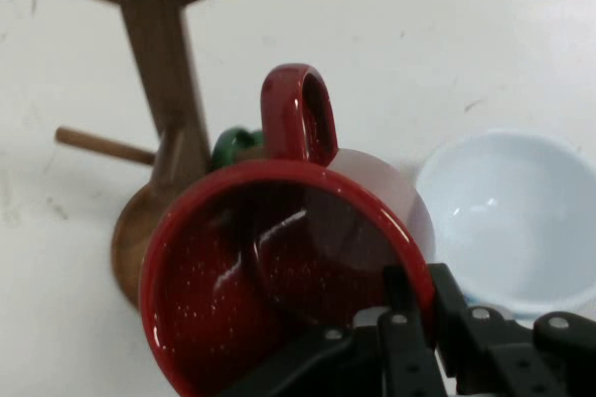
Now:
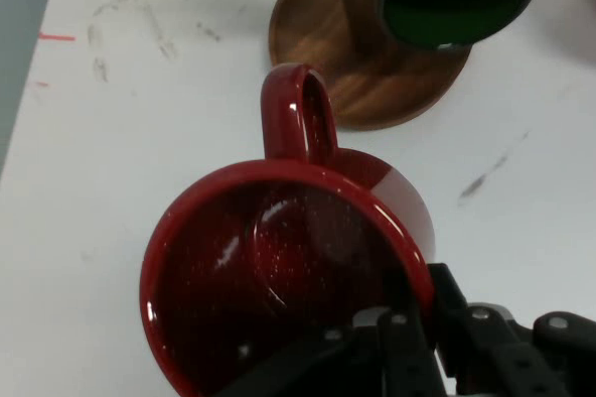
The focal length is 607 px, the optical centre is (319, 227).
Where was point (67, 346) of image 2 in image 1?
out of view
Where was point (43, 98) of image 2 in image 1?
out of view
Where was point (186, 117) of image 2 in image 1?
[9, 287]
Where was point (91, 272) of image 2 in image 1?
out of view
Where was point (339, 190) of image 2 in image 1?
moved
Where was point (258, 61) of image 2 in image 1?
[98, 249]
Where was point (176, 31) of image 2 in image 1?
[24, 202]
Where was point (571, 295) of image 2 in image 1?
out of view
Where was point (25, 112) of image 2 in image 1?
out of view
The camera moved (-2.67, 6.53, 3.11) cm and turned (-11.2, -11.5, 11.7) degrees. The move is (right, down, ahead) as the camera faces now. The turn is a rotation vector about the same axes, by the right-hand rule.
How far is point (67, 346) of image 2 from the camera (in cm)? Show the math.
In image 1: out of view, so can't triangulate
Estimated depth ≈ 42.4 cm
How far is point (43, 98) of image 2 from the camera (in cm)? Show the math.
In image 1: out of view, so can't triangulate
Estimated depth ≈ 44.2 cm
